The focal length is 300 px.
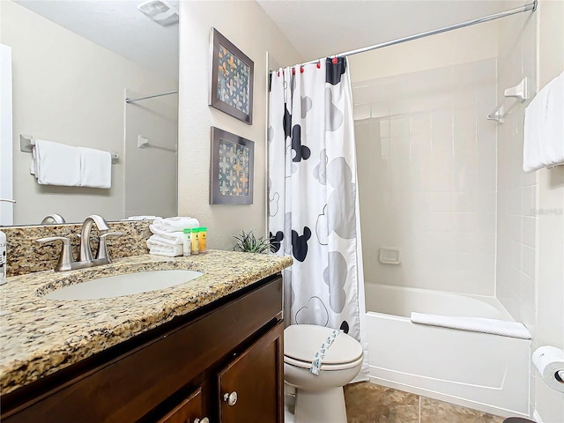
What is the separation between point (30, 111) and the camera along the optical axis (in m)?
0.86

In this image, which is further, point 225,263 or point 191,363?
point 225,263

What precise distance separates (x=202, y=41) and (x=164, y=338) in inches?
56.5

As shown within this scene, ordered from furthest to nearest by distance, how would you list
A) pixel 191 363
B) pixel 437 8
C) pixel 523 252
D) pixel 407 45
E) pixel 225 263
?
1. pixel 407 45
2. pixel 437 8
3. pixel 523 252
4. pixel 225 263
5. pixel 191 363

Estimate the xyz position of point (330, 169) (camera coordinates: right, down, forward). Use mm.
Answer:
(300, -257, 1818)

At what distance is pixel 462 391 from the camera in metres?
1.64

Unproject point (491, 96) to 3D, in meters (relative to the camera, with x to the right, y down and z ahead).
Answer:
(1.61, -0.89, 2.28)

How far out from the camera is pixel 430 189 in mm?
2484

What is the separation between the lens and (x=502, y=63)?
6.91 feet

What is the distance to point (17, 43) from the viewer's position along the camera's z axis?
0.84 m

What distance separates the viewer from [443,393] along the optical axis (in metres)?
1.68

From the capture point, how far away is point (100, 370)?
46 cm

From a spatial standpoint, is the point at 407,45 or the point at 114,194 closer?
the point at 114,194

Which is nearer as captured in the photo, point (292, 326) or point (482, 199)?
point (292, 326)

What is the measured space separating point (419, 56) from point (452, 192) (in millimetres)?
1178

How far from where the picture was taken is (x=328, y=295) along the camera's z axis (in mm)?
1850

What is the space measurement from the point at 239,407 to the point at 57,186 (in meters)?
0.86

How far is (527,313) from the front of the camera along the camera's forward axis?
60.7 inches

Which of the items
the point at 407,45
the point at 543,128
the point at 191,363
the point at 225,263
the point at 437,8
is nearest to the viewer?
the point at 191,363

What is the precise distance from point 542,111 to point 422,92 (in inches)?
56.6

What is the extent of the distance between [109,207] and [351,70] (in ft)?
8.13

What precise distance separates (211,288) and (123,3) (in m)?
1.20

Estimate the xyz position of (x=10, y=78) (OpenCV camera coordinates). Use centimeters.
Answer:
(-76, -37, 83)
